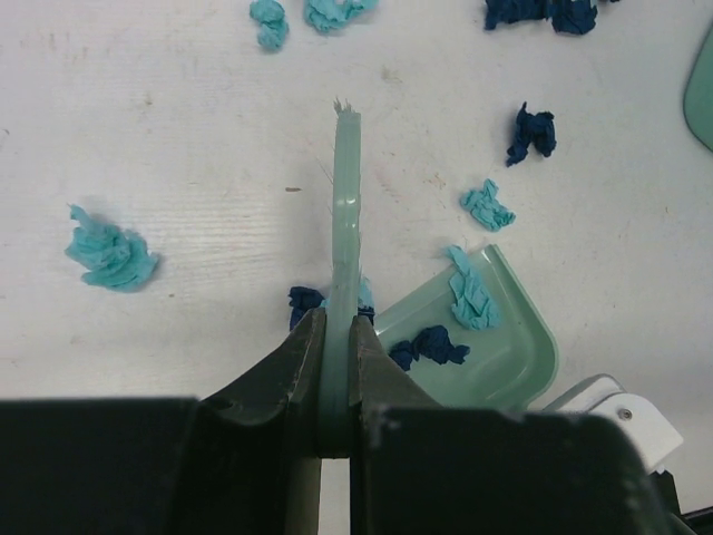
Between pixel (375, 195) and pixel (696, 109), which is further from where the shot was taken? -> Pixel (696, 109) is the more distant one.
Between pixel (196, 107) and pixel (540, 25), which is further from where the shot was taken? -> Pixel (540, 25) is the more distant one.
Between pixel (304, 133) and pixel (657, 337), which is further from where the shot was taken? -> Pixel (657, 337) is the more distant one.
the depth at pixel (247, 80)? Use mm. No need to be exact. -> About 342 mm.
